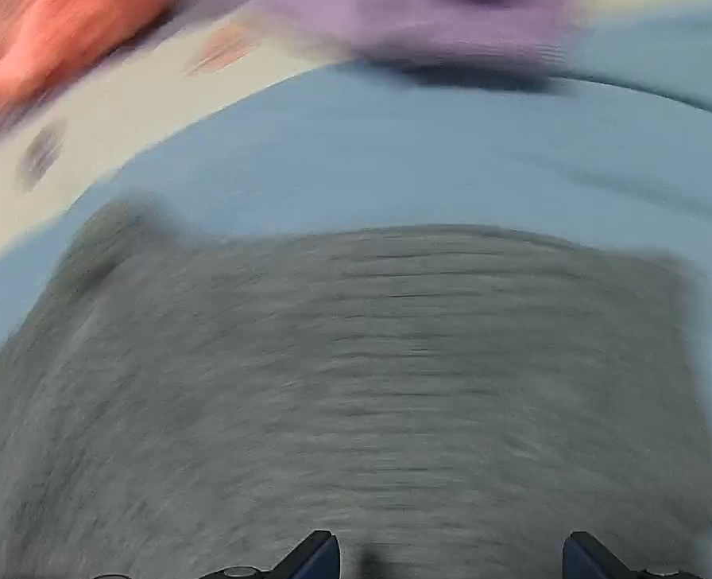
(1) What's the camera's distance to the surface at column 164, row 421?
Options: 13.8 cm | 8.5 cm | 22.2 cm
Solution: 22.2 cm
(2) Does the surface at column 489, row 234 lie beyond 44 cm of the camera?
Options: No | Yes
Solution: No
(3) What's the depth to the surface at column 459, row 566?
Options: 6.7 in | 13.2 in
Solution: 6.7 in
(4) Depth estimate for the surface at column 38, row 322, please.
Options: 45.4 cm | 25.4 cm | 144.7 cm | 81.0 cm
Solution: 25.4 cm
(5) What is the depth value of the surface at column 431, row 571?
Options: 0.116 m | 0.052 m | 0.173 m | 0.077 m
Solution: 0.173 m
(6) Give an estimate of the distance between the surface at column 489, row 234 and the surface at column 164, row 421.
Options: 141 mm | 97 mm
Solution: 141 mm
